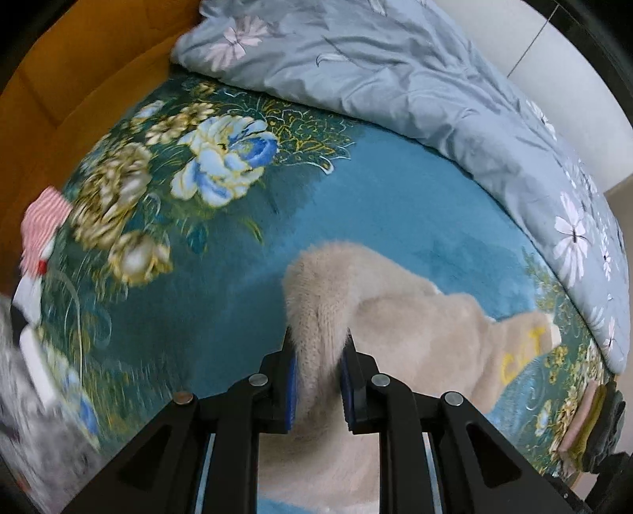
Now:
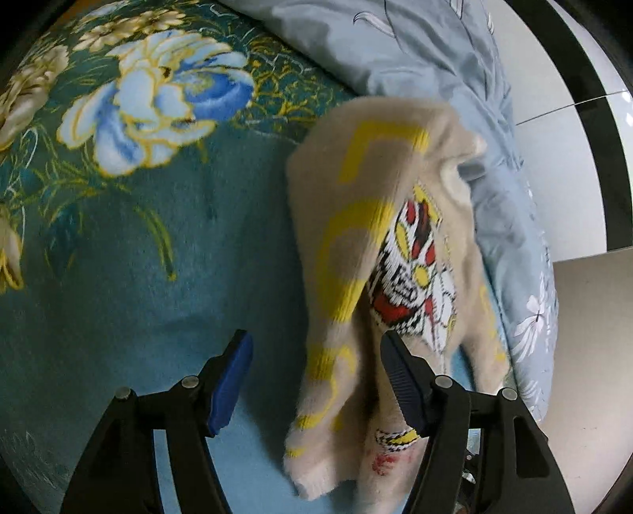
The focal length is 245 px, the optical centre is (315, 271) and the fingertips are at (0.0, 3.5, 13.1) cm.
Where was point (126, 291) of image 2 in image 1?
[238, 253]
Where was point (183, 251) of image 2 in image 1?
[265, 230]
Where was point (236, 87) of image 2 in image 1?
[267, 143]
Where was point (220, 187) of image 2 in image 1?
[276, 197]
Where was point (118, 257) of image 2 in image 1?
[231, 240]
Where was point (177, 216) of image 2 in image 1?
[258, 216]
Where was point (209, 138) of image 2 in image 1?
[263, 176]
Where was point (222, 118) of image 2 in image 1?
[266, 163]
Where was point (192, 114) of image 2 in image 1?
[249, 166]
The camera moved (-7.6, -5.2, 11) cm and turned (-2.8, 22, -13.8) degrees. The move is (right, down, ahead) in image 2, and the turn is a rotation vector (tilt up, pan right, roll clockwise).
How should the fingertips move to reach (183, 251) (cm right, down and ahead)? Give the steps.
Same point in image 1: (265, 230)
Lens distortion: too large to triangulate
Depth by eye ≈ 16.8 cm
Right of the camera ≈ -10.1 cm
Down from the camera ≈ -1.5 cm
From the fingertips = (right, down, depth) - fingertips = (-10.1, -1.5, 16.8) - (0.0, 3.5, 13.1) = (-10.1, -5.0, 3.7) cm
Between the fingers? no
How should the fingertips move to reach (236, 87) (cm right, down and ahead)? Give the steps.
Same point in image 1: (267, 143)
Lens distortion: too large to triangulate
Depth by eye ≈ 20.2 cm
Right of the camera ≈ -8.6 cm
Down from the camera ≈ -20.1 cm
From the fingertips = (right, down, depth) - fingertips = (-8.6, -20.1, 20.2) - (0.0, 3.5, 13.1) = (-8.6, -23.6, 7.1) cm
Between the fingers? no
